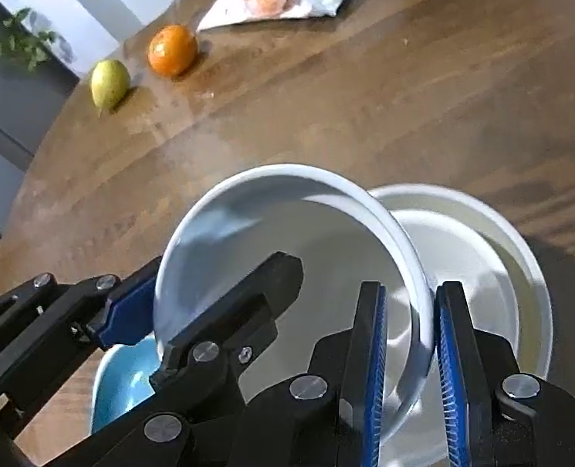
| the plate located at 486,262 depth (from camera) | 175 mm |
| measured distance the point at 293,442 to the plate located at 486,262 | 131 mm |
| measured depth of the point at 229,299 | 129 mm |
| the point at 229,299 ↔ the point at 21,255 distance | 599 mm |
